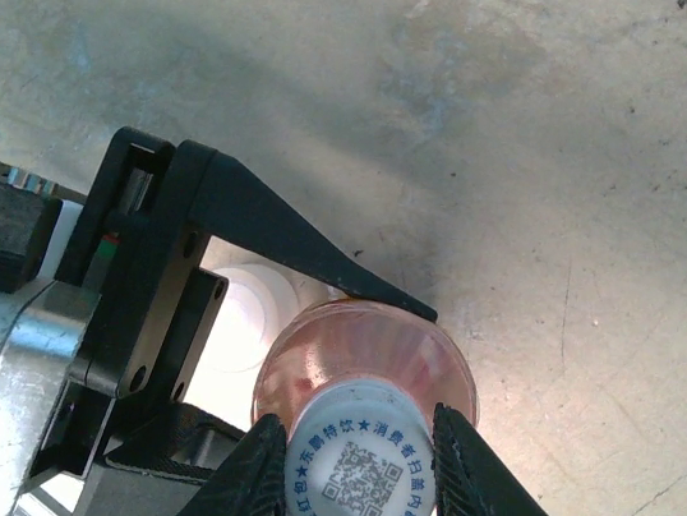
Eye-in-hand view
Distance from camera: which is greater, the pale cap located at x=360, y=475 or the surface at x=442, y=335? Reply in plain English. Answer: Of the two, the pale cap located at x=360, y=475 and the surface at x=442, y=335, the farther is the surface at x=442, y=335.
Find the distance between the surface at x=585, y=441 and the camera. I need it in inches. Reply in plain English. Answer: In camera coordinates, the surface at x=585, y=441 has a depth of 10.1 inches.
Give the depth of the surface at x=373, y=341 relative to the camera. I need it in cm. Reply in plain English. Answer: In camera coordinates, the surface at x=373, y=341 has a depth of 13.8 centimeters.
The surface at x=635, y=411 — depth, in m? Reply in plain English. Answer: In camera coordinates, the surface at x=635, y=411 has a depth of 0.253 meters.
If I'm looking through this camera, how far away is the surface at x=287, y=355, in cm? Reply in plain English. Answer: From the lens, the surface at x=287, y=355 is about 14.5 centimeters away.
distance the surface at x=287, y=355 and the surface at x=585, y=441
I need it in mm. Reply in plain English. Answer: A string stretched from the surface at x=287, y=355 to the surface at x=585, y=441 would measure 195 millimeters.
